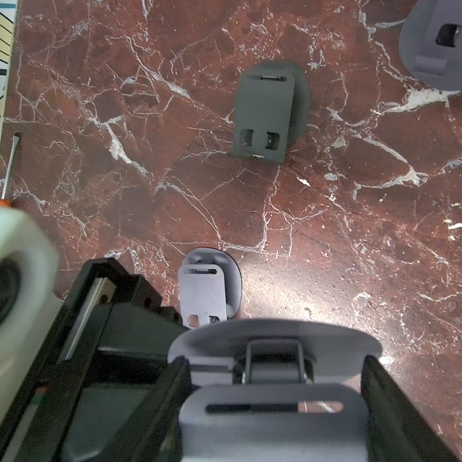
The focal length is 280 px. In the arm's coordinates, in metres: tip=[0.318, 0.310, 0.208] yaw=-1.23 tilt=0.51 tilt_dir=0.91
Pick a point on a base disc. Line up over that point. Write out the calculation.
Base disc: at (273, 337)
Spot straight below the gripper: (274, 370)
Gap right in the picture ≈ 0.000 m
Gap up in the picture ≈ 0.012 m
Picture right, in the arm's axes = (cos(yaw), sin(yaw)) = (cos(-1.23), sin(-1.23)) = (0.334, -0.942)
Picture up, in the arm's axes = (-sin(yaw), cos(yaw)) = (0.942, 0.334)
Move = gap right × picture right + gap up × picture up = 0.000 × (0.334, -0.942) + 0.012 × (0.942, 0.334) = (0.011, 0.004) m
New position = tip + move = (0.318, 0.310) + (0.011, 0.004) = (0.329, 0.314) m
Distance to move = √(0.011² + 0.004²) = 0.012 m
Lined up already (within 0.02 m)? 0.012 < 0.02, so yes
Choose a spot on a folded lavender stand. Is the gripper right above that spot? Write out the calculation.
Folded lavender stand: at (208, 294)
Spot straight below the gripper: (274, 370)
Gap right in the picture ≈ -0.132 m
Gap up in the picture ≈ -0.043 m, after correcting for the viewing angle (in raw pixels, the point is above the landing spot)
Picture right, in the arm's axes = (cos(yaw), sin(yaw)) = (cos(-1.23), sin(-1.23)) = (0.334, -0.942)
Picture up, in the arm's axes = (-sin(yaw), cos(yaw)) = (0.942, 0.334)
Move = gap right × picture right + gap up × picture up = -0.132 × (0.334, -0.942) + (-0.043) × (0.942, 0.334) = (-0.085, 0.110) m
New position = tip + move = (0.318, 0.310) + (-0.085, 0.110) = (0.233, 0.420) m
Distance to move = √((-0.085)² + 0.110²) = 0.139 m
Lined up (within 0.02 m)? 0.139 ≥ 0.02, so no
